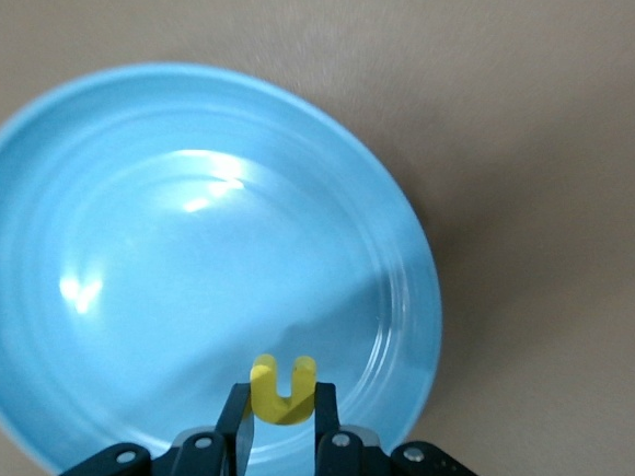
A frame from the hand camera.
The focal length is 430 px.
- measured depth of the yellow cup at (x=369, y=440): No yellow cup in this image
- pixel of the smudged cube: No smudged cube visible
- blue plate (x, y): (x=119, y=254)
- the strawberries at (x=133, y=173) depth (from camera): Not in frame
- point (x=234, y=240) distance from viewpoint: 173 millimeters
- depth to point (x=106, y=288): 180 millimeters
